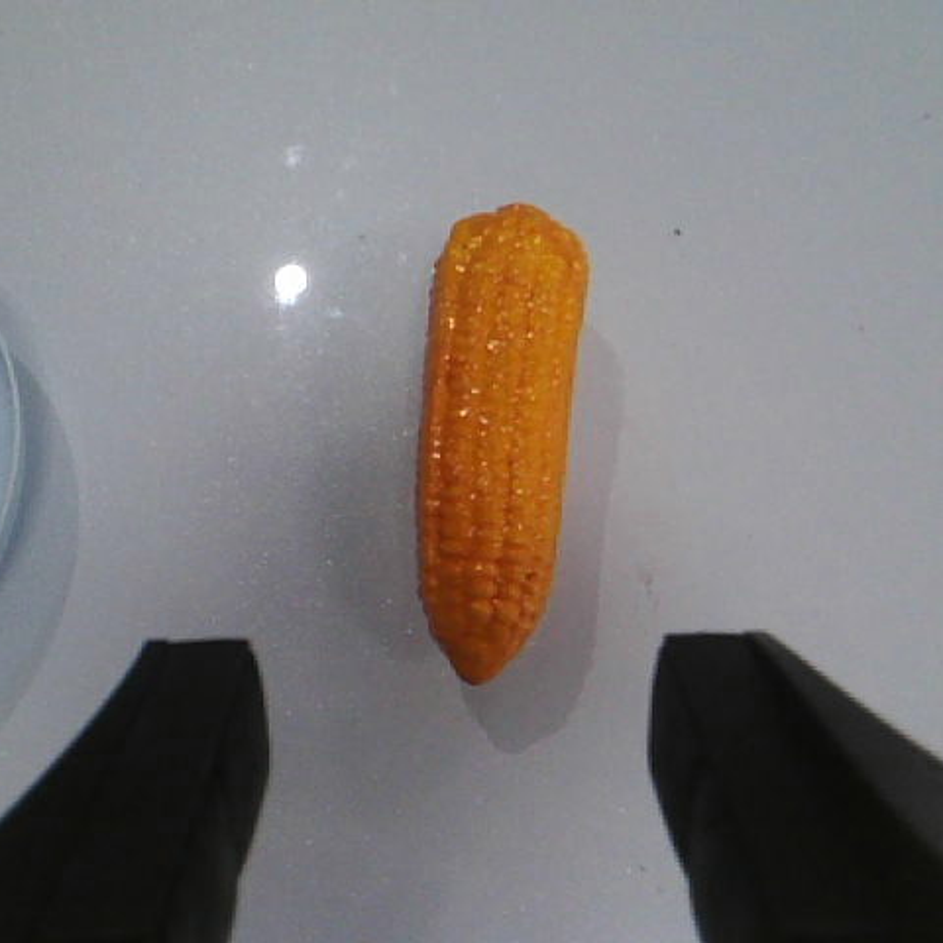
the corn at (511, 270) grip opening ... 4.1 centimetres
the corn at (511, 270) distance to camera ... 27.1 centimetres
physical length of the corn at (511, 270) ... 13.5 centimetres
